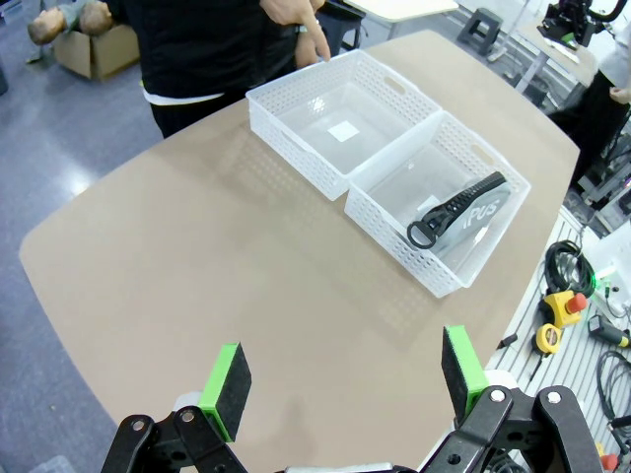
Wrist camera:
Q: Check if the spot at (104, 290) is closer to camera than the spot at (362, 82). True or false?
A: True
Q: Check if the spot at (149, 84) is closer to camera than the spot at (524, 58). True or false?
A: True
Q: Check if the spot at (402, 392) is closer to camera than the spot at (14, 218). True or false?
A: True
Q: Using depth, how far is the spot at (402, 392) from the spot at (362, 82) in meters?
A: 0.58
Q: What distance separates the spot at (212, 180) from the camera in meters?
A: 0.52
Q: Next, the distance between the spot at (212, 180) and the spot at (524, 58). [meters]
A: 3.70
Q: Not the pixel distance, the real one: how far is the spot at (104, 290) from the spot at (149, 84) in meters?
A: 0.45
